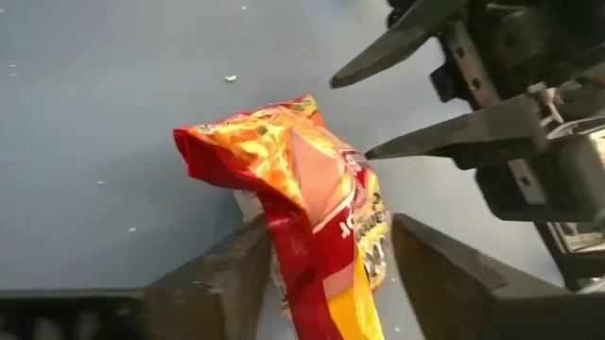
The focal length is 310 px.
To point straight at the packet at pixel (x=267, y=152), the robot's hand shifts in its camera picture up.
From the lens, the packet at pixel (x=267, y=152) is about 4in away.
